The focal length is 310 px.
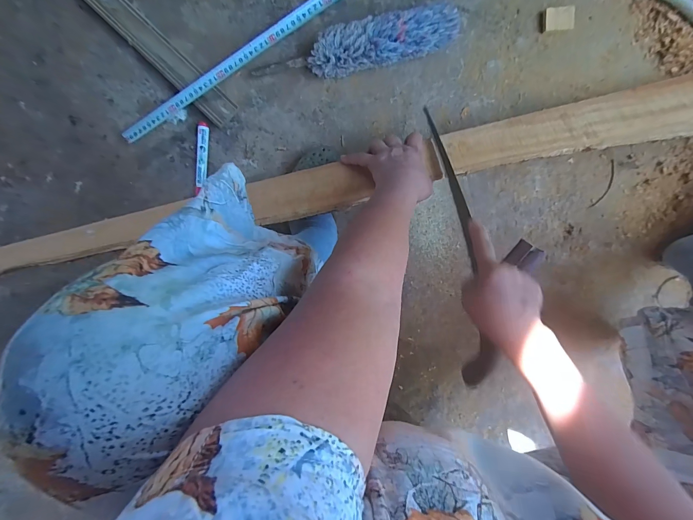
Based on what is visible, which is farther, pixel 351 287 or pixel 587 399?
pixel 587 399

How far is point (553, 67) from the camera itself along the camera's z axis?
0.504 meters

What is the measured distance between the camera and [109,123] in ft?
1.852

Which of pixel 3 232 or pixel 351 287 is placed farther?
pixel 3 232

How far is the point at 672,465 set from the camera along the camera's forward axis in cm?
31.8

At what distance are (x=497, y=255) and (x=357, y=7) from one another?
0.484 metres

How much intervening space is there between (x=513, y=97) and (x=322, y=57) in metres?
0.319

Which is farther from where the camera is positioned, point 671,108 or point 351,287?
point 671,108

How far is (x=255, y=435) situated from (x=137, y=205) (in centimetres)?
60.3

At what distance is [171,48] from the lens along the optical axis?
1.728ft

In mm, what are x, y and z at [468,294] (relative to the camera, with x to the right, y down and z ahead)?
(139, 39, 354)

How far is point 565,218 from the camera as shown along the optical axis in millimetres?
532

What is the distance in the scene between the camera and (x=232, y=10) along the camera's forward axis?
530 millimetres

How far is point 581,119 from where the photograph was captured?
458mm

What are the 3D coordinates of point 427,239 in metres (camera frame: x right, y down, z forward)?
(0.144, -0.036, 0.547)

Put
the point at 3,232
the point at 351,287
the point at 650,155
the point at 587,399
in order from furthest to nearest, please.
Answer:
the point at 3,232 > the point at 650,155 > the point at 587,399 > the point at 351,287

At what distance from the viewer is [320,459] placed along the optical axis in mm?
121

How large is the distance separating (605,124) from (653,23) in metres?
0.209

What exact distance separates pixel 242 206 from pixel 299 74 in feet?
1.123

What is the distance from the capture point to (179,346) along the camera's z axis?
14.9cm

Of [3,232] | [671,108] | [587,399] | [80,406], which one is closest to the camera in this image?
[80,406]

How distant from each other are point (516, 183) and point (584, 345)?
1.017 feet

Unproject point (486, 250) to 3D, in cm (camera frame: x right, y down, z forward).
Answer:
(16.0, -1.1, 35.5)
